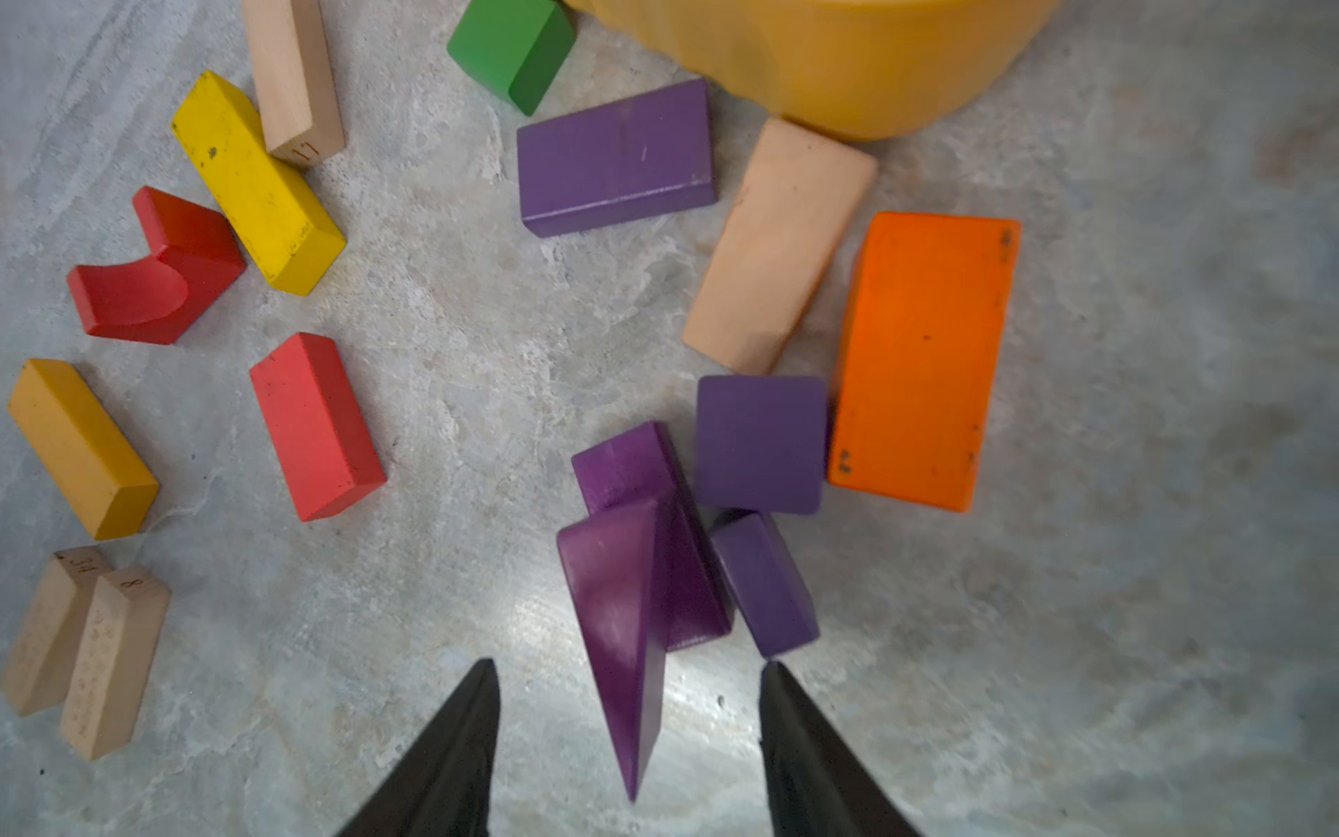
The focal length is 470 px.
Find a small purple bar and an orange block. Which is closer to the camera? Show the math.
Small purple bar: pixel (611, 164), depth ≈ 13.5 cm
Orange block: pixel (932, 280), depth ≈ 10.0 cm
Comparison: 10.0 < 13.5
Closer: orange block
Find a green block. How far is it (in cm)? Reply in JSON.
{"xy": [509, 47], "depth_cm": 14.6}
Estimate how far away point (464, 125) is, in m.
0.170
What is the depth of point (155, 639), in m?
0.207
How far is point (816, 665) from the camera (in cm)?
13.4
